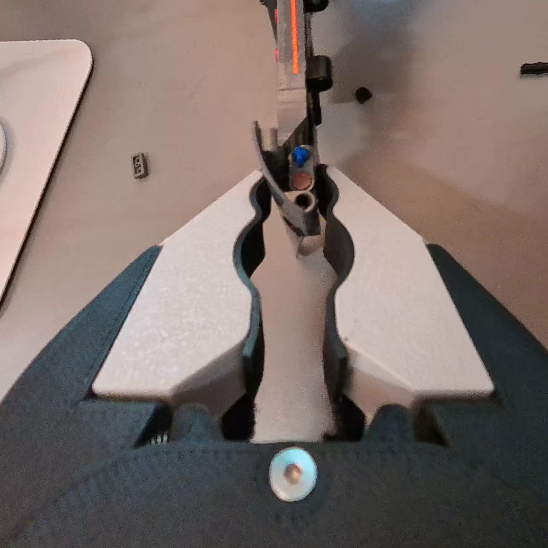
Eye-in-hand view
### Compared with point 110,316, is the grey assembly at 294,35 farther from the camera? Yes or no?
Yes

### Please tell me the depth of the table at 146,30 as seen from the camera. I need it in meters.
About 0.263 m

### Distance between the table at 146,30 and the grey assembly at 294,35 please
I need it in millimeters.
About 217 mm

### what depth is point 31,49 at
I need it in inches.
About 11.5 in

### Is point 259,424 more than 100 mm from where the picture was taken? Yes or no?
Yes

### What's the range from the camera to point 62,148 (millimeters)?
About 268 mm

